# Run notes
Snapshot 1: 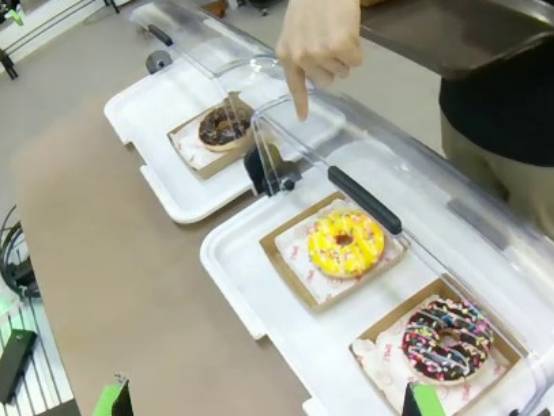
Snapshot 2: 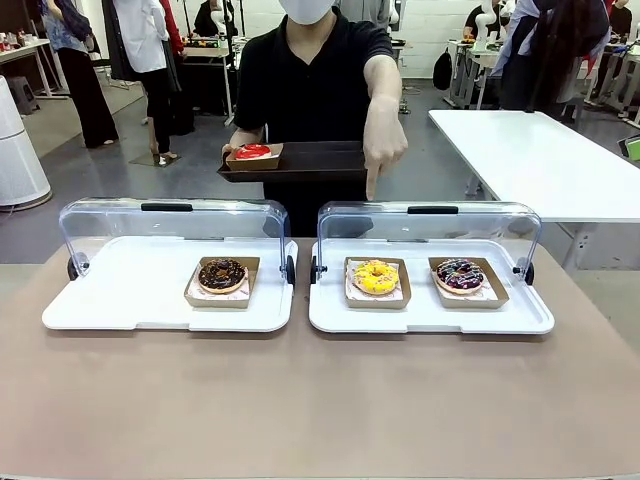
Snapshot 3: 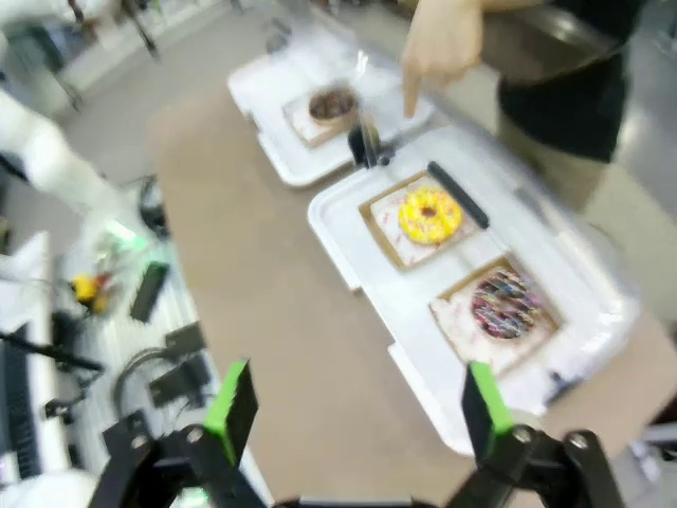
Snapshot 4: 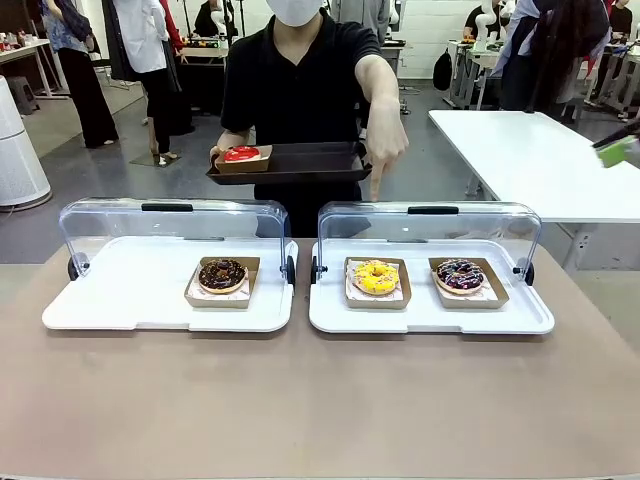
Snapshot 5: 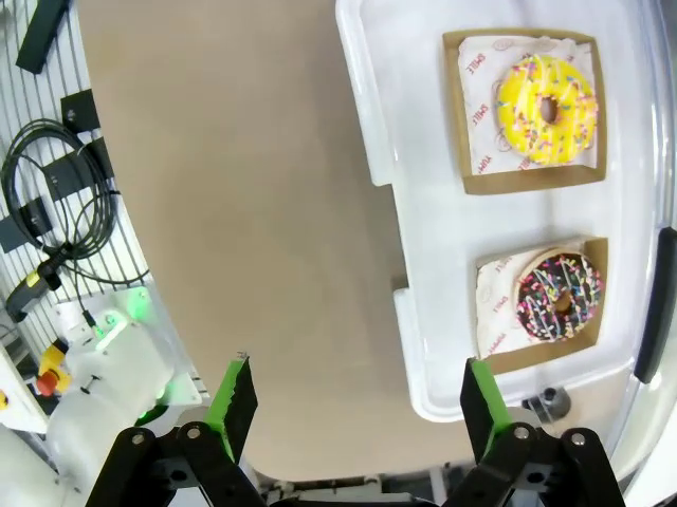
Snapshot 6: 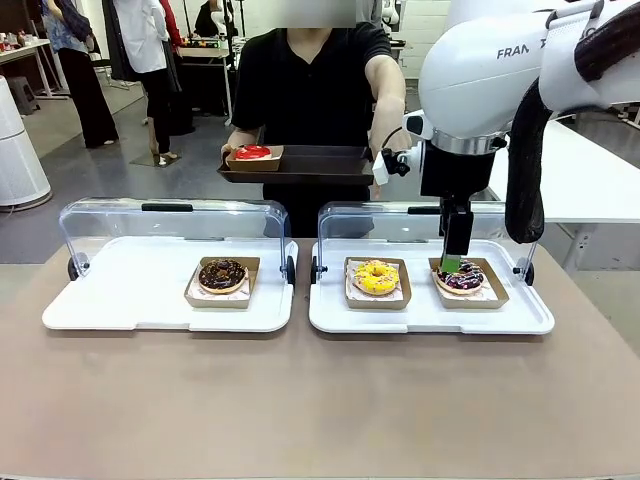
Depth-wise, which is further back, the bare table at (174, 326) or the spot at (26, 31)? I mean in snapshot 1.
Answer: the spot at (26, 31)
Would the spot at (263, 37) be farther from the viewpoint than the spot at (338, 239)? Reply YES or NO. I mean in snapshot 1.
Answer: YES
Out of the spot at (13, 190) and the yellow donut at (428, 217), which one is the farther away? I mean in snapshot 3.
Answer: the spot at (13, 190)
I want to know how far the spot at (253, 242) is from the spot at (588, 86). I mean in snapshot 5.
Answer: 13.0 inches
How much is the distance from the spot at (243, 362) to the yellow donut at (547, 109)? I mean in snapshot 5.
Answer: 11.4 inches
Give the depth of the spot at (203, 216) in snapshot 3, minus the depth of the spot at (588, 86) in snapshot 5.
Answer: 17.8 inches
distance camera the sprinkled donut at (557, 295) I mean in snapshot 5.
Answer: 12.5 inches
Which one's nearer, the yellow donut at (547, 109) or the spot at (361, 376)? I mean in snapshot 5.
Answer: the yellow donut at (547, 109)
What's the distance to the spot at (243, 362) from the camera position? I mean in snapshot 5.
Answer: 5.1 inches
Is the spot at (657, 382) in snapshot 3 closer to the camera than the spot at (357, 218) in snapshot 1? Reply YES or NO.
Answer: YES
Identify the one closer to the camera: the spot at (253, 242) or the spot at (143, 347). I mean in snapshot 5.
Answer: the spot at (253, 242)
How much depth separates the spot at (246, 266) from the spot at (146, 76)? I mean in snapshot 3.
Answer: 87.6 inches
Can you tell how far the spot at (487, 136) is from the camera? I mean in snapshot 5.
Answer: 11.7 inches
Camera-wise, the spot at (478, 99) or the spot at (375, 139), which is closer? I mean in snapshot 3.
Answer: the spot at (375, 139)
